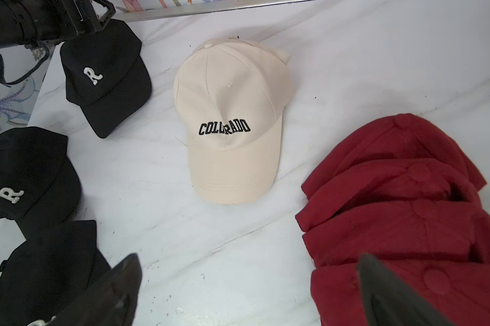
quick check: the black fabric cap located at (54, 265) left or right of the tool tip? left
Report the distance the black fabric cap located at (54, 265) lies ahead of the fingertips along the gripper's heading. 6.6in
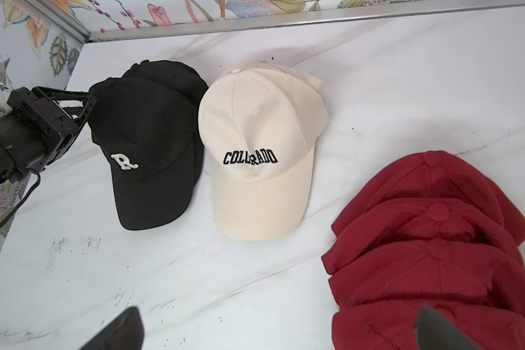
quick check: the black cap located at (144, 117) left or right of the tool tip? left
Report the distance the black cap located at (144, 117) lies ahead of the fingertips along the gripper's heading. 13.1in
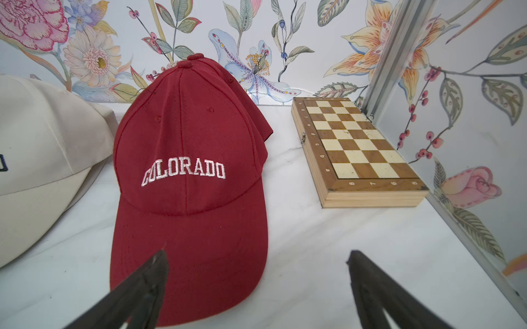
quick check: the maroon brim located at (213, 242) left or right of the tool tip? left
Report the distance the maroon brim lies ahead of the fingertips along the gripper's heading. 2.3in
